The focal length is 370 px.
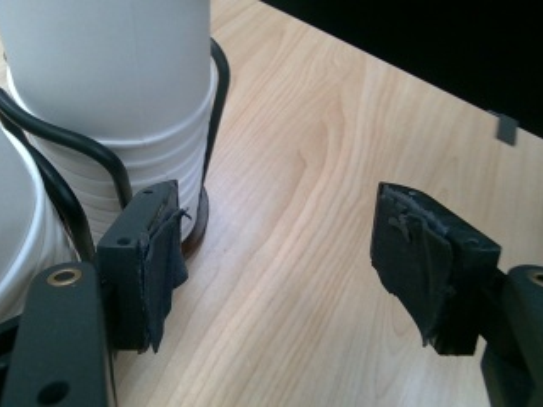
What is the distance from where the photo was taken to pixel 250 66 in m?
0.386

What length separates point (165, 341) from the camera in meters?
0.219

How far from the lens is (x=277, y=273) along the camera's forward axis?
0.861 ft

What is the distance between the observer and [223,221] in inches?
10.84

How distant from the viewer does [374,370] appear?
9.55 inches

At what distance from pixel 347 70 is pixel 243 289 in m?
0.289

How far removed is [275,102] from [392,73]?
6.47 inches

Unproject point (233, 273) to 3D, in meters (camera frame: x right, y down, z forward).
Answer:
(-0.027, 0.049, 0.254)

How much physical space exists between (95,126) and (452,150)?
0.354m

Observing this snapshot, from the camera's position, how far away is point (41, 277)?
2.51 inches

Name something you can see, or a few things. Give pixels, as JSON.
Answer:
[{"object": "black wire holder", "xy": [60, 182]}]

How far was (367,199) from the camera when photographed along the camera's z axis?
1.055ft

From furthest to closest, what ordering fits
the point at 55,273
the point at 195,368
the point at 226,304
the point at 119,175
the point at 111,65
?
the point at 226,304
the point at 195,368
the point at 119,175
the point at 111,65
the point at 55,273

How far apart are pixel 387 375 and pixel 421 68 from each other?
452mm

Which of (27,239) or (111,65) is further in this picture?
(111,65)

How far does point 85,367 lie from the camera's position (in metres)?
0.047

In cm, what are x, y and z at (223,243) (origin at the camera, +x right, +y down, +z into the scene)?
(-3.5, 2.9, 26.5)

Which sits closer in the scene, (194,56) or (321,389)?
(194,56)
